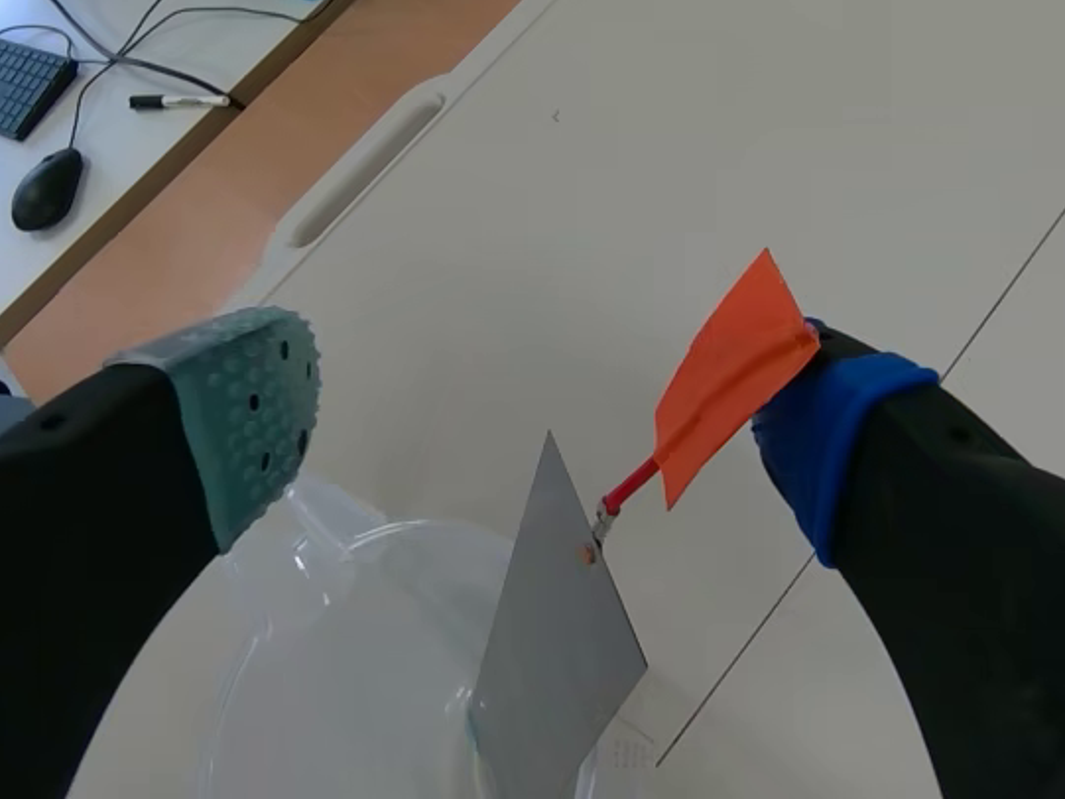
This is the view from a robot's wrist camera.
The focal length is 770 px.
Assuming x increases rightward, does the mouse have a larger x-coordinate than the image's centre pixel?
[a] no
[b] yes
a
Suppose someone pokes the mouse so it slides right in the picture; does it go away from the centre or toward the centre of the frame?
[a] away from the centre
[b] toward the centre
b
